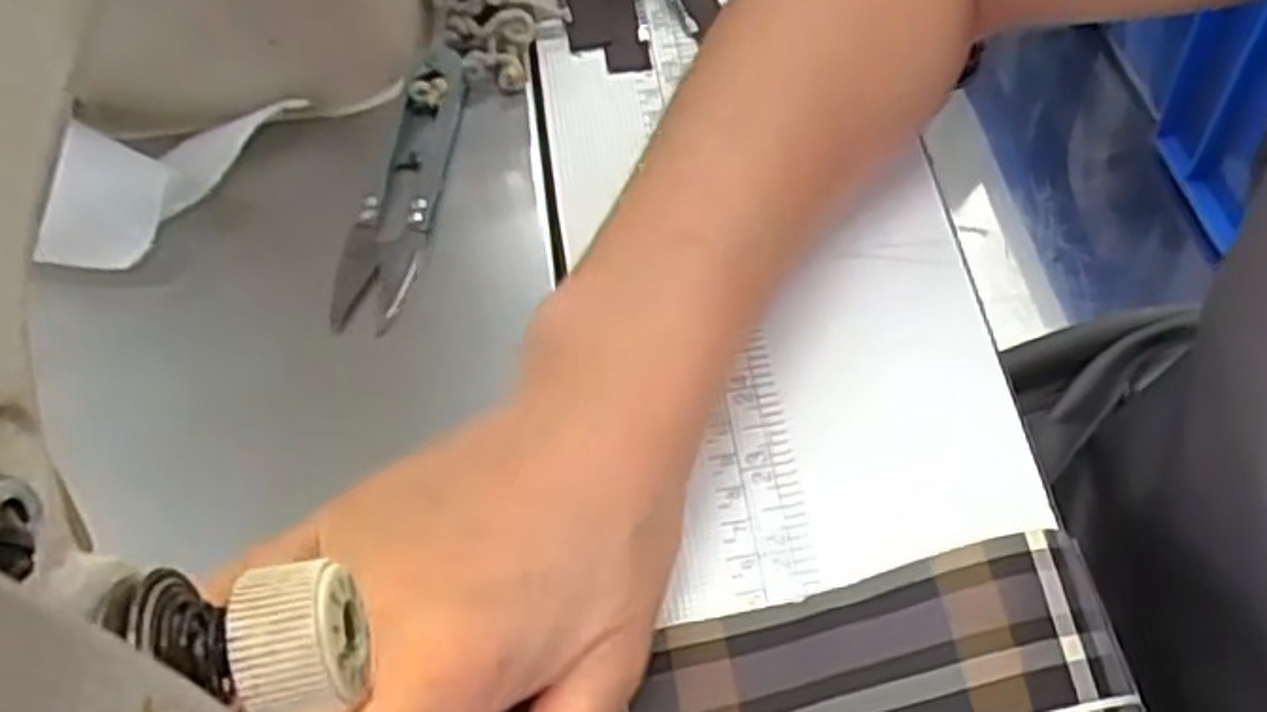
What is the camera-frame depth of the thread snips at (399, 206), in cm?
32.4
